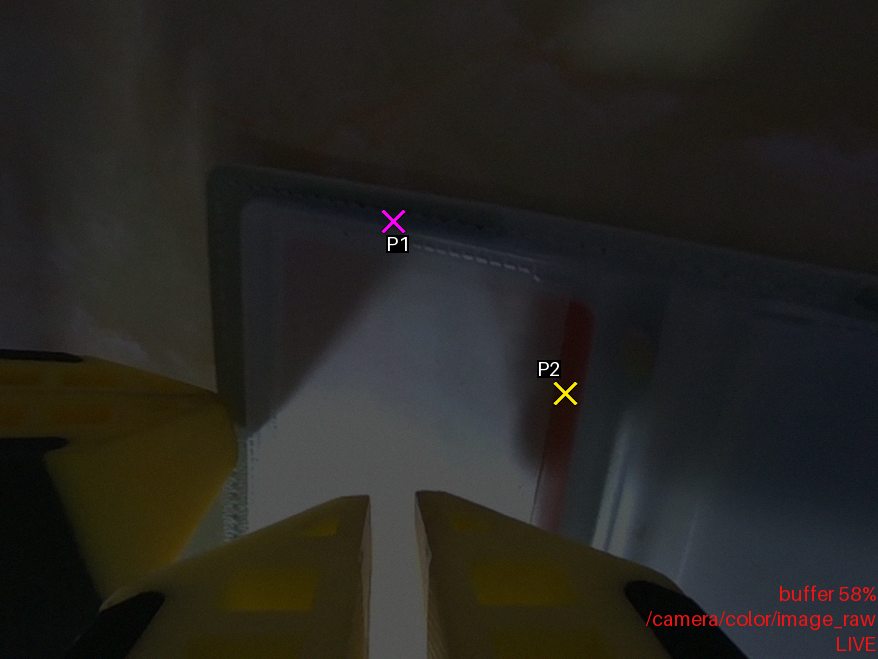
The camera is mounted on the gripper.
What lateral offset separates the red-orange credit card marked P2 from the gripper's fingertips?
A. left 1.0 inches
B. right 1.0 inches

B

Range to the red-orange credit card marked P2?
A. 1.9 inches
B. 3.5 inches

B

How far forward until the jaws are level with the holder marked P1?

1.0 inches

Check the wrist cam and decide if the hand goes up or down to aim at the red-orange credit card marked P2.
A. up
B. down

A

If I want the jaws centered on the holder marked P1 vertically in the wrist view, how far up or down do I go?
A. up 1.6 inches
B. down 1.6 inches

A

